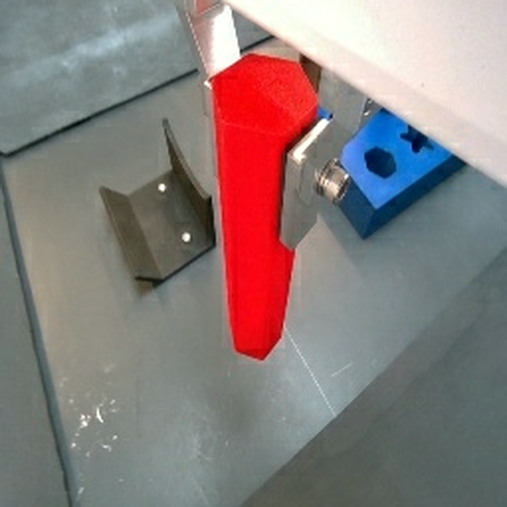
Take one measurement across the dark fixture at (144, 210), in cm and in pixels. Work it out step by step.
Physical size ~ 11.1 cm
Edge pixels: (112, 229), (197, 181)
Size in pixels = sqrt((197 - 112)**2 + (229 - 181)**2) = 98 px
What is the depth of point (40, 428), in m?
0.302
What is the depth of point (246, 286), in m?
0.164
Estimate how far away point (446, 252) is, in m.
0.405
